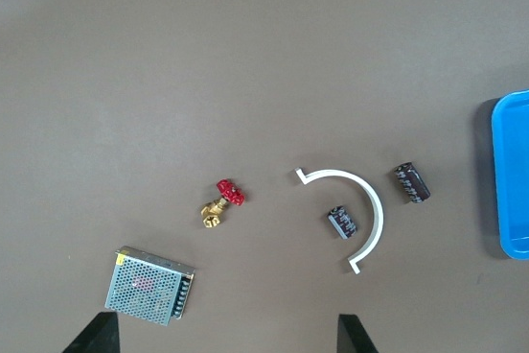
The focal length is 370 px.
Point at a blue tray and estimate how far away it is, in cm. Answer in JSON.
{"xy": [523, 115], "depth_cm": 58.4}
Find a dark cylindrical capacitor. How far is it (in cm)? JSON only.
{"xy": [406, 173], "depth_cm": 57.8}
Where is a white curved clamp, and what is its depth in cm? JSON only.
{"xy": [326, 173], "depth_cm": 58.3}
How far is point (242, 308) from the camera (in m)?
0.646
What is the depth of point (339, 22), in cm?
57.4
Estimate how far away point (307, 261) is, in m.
0.631
